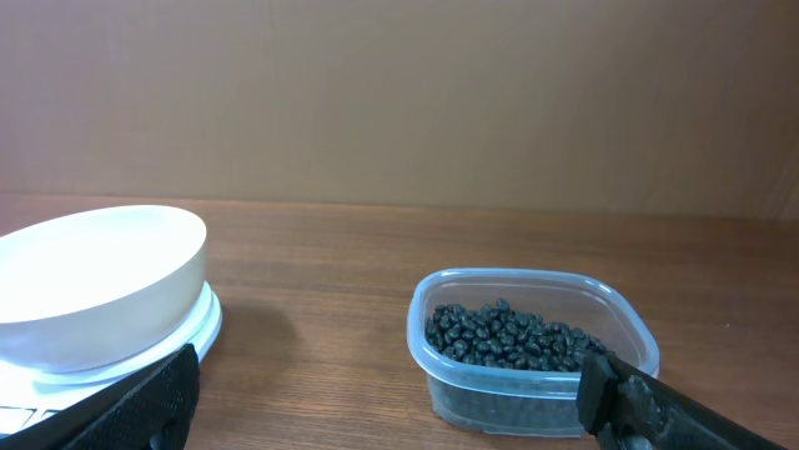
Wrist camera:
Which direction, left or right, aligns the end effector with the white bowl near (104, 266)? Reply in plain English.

The white bowl near (104, 266)? left.

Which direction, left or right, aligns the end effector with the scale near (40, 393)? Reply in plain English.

The scale? left.

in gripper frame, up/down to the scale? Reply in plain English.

Nudge it 15.3 cm down.

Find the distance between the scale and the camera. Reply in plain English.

It's about 28.1 cm away.

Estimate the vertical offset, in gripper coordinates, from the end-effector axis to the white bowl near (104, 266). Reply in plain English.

Shift 11.5 cm down.

